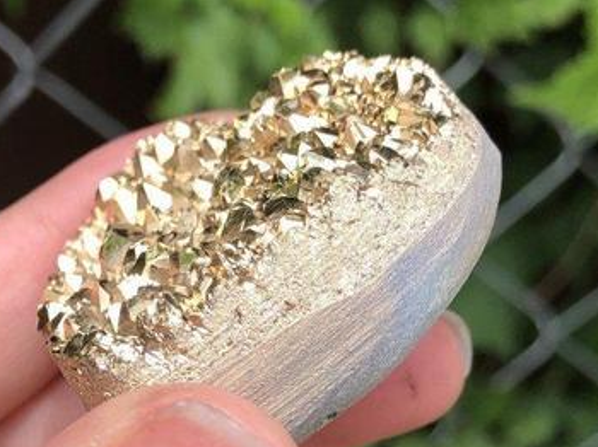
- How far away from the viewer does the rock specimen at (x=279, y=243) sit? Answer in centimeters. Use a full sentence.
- The estimated depth of the rock specimen at (x=279, y=243) from the camera is 16.9 cm.
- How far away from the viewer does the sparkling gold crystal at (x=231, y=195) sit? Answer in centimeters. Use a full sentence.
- The estimated depth of the sparkling gold crystal at (x=231, y=195) from the camera is 17.8 cm.
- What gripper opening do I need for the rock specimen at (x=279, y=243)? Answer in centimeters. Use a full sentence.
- The physical width of the rock specimen at (x=279, y=243) comes out to 2.6 cm.
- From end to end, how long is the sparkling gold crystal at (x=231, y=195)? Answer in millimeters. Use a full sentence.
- At full length, the sparkling gold crystal at (x=231, y=195) measures close to 40 mm.
